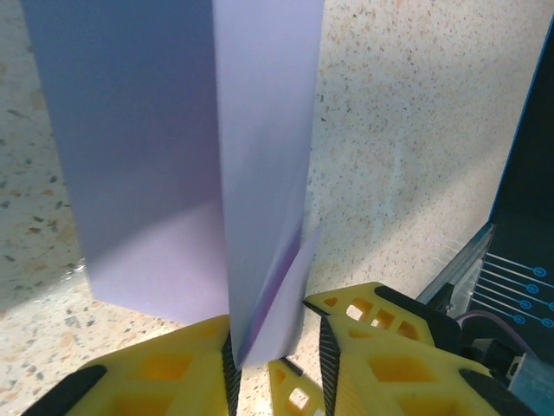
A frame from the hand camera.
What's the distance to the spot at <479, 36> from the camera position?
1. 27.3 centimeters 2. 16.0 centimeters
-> 1. 27.3 centimeters
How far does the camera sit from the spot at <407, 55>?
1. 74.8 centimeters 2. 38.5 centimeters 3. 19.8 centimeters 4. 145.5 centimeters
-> 3. 19.8 centimeters
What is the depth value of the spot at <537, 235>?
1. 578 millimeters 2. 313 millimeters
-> 1. 578 millimeters
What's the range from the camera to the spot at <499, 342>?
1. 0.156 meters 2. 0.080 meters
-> 1. 0.156 meters
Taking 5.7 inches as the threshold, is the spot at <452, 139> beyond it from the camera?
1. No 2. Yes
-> 2. Yes
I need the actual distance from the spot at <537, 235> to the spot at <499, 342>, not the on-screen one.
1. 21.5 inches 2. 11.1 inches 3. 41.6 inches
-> 1. 21.5 inches
